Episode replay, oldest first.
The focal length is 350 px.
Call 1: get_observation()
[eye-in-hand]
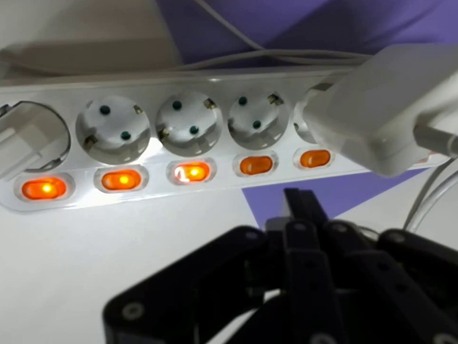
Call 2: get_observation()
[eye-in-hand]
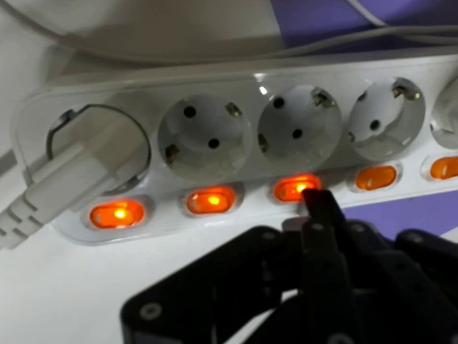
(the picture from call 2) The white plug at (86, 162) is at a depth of 12.6 centimeters.
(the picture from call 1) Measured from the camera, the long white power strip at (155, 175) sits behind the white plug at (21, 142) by 4.5 centimeters.
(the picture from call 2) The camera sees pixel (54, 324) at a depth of 22.2 centimeters.
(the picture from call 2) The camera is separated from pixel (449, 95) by 15.6 centimeters.
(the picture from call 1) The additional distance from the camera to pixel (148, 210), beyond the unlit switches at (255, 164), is 3.6 centimeters.
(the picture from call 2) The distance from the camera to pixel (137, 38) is 16.7 centimeters.
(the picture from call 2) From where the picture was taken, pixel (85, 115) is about 13.7 centimeters away.
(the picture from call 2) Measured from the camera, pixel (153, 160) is 14.9 centimeters away.
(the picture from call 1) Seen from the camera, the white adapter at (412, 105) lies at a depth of 15.0 centimeters.
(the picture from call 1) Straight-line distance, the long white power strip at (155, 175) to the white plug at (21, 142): 7.2 centimeters.
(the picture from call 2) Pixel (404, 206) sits 23.0 centimeters from the camera.
